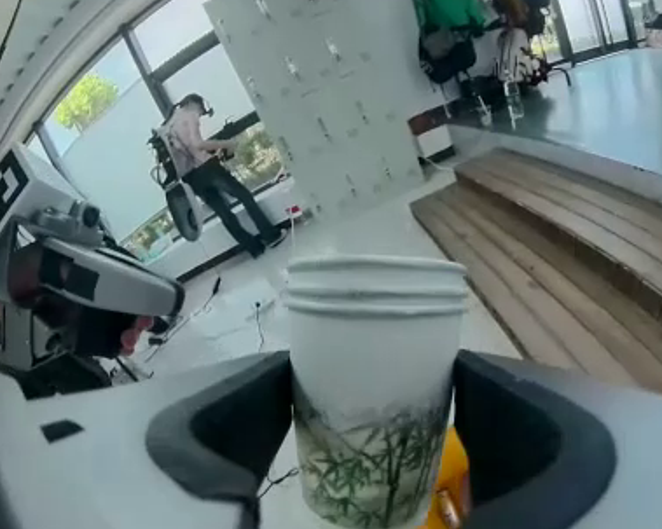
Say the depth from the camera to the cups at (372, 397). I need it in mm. Estimated at 75 millimetres.
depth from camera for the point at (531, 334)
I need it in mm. Around 614 millimetres.
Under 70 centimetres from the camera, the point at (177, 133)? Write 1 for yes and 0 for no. 0
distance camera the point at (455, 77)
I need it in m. It's about 1.803 metres away.
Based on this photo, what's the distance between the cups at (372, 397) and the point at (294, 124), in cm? Close to 192.4 centimetres.
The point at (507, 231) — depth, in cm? I'd estimate 94.5 centimetres.
